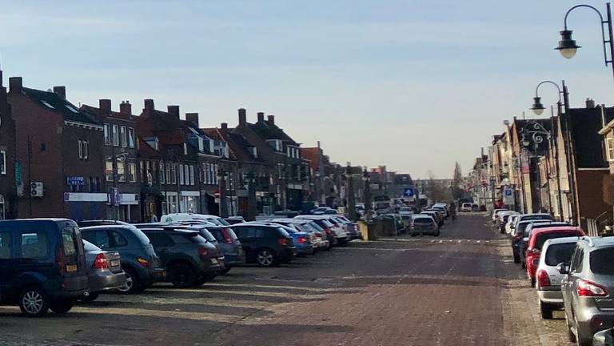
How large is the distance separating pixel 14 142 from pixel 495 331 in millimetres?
43590

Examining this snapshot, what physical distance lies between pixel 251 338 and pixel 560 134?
209 ft

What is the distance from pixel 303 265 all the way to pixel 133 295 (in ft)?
44.8

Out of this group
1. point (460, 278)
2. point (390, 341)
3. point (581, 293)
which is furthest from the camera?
point (460, 278)

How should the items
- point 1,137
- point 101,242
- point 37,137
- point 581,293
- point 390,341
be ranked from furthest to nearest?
point 37,137
point 1,137
point 101,242
point 390,341
point 581,293

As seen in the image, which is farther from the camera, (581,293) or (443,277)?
(443,277)

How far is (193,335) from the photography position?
16344mm

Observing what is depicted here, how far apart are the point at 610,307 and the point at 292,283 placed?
16505 millimetres

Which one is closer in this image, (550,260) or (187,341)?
(187,341)

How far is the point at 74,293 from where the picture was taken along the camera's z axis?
727 inches

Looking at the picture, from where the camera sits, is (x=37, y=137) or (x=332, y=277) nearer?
(x=332, y=277)

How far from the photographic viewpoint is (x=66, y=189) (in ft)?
217

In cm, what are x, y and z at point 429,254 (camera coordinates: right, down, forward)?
(537, 355, 4350)

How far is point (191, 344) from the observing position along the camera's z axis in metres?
15.1

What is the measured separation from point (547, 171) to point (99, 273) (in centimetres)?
5848

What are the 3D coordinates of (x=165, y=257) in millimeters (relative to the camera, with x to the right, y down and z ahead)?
(-3657, 2186, 25750)

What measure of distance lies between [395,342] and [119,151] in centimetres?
6174

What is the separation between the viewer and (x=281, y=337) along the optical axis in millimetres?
15820

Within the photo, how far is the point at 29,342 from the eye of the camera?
15.1m

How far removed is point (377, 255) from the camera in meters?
43.3

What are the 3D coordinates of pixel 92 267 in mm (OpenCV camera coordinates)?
(-4277, 1888, 19797)

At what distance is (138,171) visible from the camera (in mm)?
77375

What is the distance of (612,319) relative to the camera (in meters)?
12.0
